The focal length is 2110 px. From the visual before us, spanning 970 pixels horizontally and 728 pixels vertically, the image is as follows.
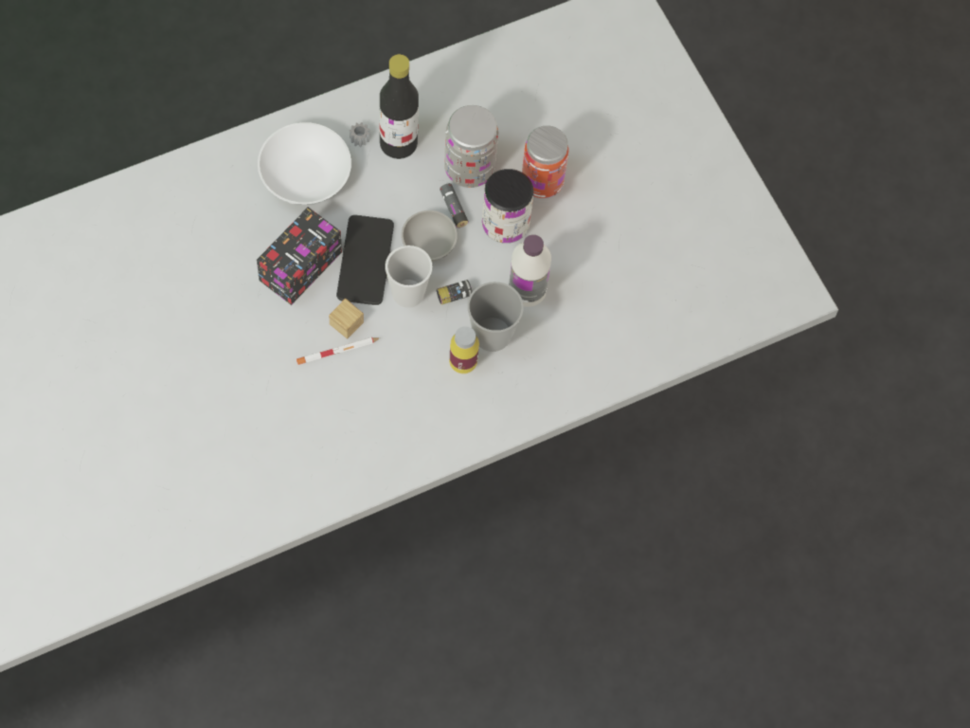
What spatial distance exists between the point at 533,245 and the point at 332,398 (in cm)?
37.7

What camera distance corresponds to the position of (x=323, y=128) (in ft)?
10.727

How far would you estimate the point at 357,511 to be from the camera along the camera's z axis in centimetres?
306.1

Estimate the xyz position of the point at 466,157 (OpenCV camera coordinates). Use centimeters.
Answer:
(-2.8, -31.2, 319.7)

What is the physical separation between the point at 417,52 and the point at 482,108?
3.561 feet

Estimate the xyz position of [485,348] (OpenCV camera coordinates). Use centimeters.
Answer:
(0.1, -2.3, 316.5)

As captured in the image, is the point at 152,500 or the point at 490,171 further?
the point at 490,171

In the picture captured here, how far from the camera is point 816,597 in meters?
3.813

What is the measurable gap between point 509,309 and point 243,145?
510 mm

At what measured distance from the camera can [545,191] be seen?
3.257m

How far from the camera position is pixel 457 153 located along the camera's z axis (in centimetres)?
319.7

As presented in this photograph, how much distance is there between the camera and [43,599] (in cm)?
298.7

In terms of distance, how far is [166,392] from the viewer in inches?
123.00

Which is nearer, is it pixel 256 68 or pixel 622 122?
pixel 622 122

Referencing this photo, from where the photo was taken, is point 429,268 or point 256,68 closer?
point 429,268

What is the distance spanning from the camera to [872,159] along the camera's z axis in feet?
13.753

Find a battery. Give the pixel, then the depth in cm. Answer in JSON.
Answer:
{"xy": [454, 292], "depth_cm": 318.4}

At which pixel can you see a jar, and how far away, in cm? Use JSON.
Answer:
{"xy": [471, 146], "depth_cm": 317.2}

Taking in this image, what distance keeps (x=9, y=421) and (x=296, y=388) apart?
0.422m
